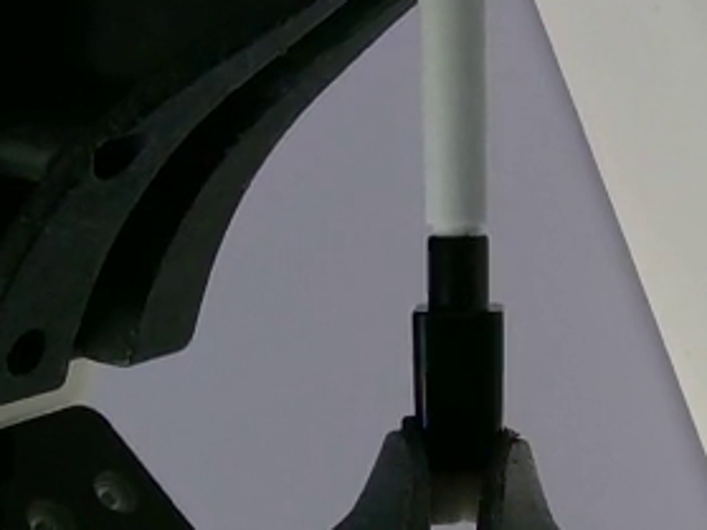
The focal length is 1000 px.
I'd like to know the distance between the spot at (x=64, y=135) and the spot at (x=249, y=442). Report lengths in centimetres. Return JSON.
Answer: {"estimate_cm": 58.8}
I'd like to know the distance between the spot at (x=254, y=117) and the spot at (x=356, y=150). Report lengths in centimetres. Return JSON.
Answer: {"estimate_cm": 63.4}
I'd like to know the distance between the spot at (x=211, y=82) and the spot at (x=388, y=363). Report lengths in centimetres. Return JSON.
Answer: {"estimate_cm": 60.0}
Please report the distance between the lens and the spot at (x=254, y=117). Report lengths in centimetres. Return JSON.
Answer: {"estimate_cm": 15.7}
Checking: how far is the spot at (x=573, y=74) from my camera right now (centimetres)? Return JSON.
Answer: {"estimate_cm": 76.5}
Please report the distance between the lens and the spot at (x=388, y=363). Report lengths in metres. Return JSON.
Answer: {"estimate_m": 0.729}
